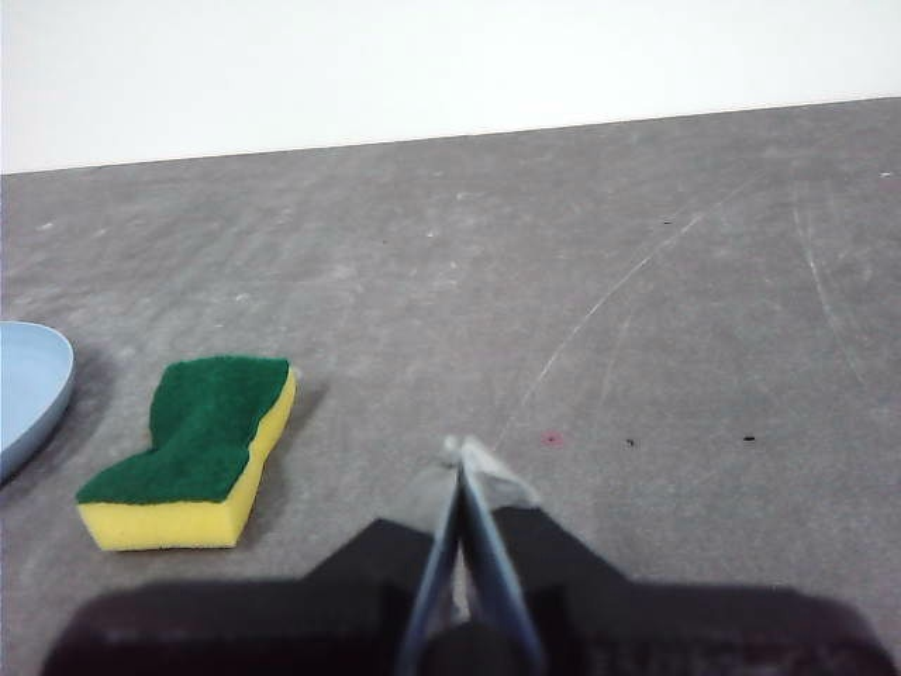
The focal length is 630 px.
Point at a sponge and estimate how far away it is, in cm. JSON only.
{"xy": [183, 493], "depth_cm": 25.7}
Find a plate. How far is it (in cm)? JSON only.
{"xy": [35, 352], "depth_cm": 40.0}
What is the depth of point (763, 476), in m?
0.276
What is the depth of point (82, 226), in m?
0.641
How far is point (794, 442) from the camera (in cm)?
29.0
